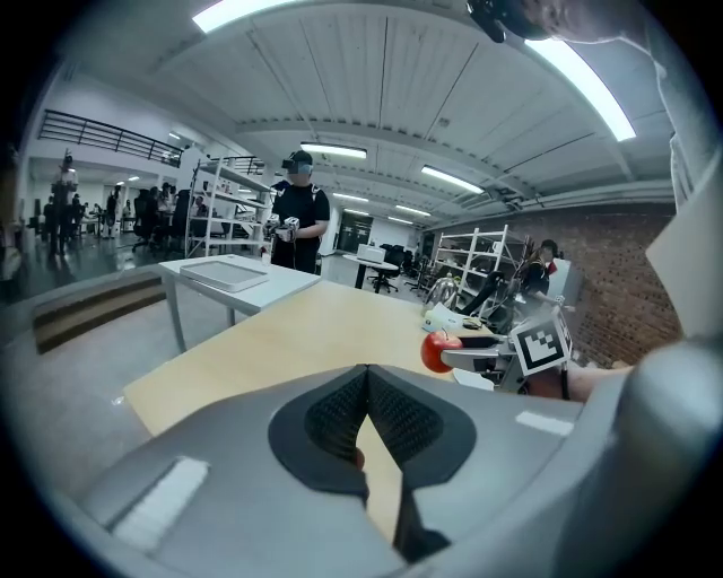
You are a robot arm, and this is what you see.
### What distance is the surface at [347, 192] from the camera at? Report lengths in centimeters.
489.6

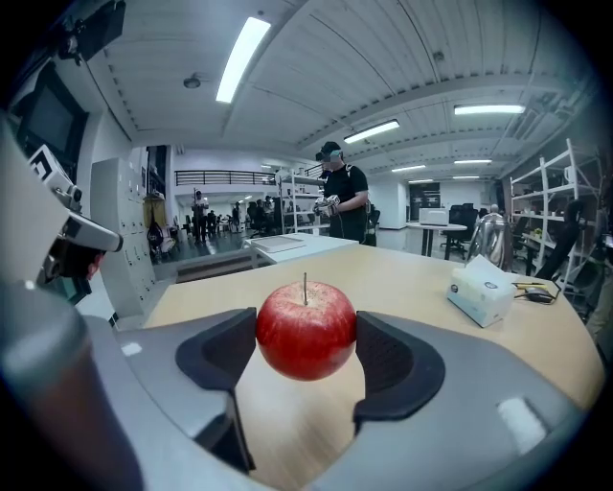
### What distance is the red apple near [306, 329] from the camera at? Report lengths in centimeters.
6.9

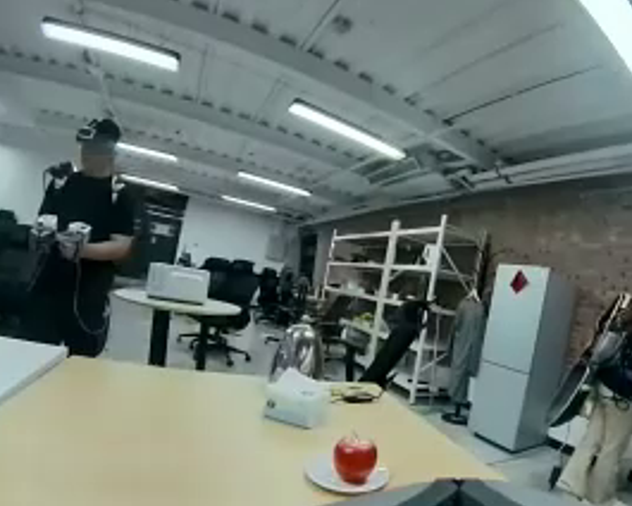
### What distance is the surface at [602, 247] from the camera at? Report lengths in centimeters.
236.0

